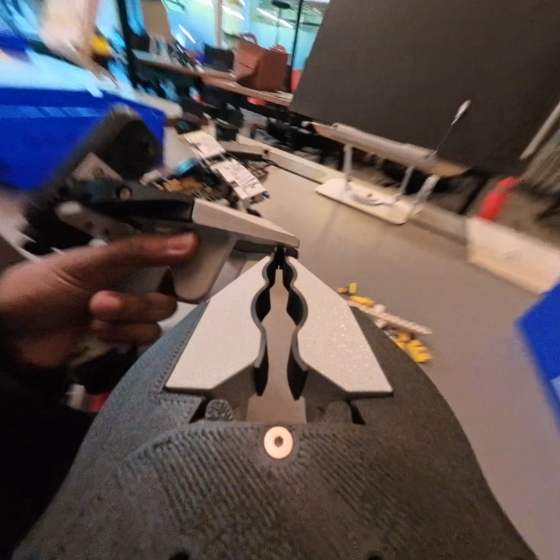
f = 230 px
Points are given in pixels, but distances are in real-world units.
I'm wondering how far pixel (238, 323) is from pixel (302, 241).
~32.9 centimetres
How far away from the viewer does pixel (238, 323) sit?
I'd estimate 8.5 centimetres.
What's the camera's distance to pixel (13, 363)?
I'd say 13.1 centimetres.
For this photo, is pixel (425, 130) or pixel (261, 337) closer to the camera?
Pretty sure it's pixel (261, 337).
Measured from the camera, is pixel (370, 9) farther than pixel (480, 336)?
yes
